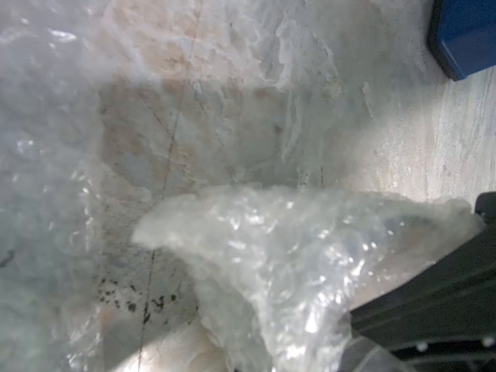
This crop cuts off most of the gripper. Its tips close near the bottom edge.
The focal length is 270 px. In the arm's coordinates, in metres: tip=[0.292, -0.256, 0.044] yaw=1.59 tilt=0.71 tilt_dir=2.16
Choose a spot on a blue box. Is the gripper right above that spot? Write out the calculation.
Blue box: pixel (472, 27)
Spot straight below the gripper: (217, 328)
Offset right in the image: about 0.191 m
Offset up in the image: about 0.164 m
Image right, in the arm's axes = (cos(yaw), sin(yaw)) = (cos(1.59), sin(1.59)) = (-0.019, 1.000)
Image up, in the arm's axes = (-sin(yaw), cos(yaw)) = (-1.000, -0.019)
Move = offset right * image right + offset up * image up = 0.191 * (-0.019, 1.000) + 0.164 * (-1.000, -0.019) = (-0.168, 0.188) m
Goal = tip + move = (0.292, -0.256) + (-0.168, 0.188) = (0.124, -0.068) m
Distance to move = sqrt((-0.168)^2 + 0.188^2) = 0.252 m
Lined up (within 0.02 m)? 0.252 >= 0.02, so no
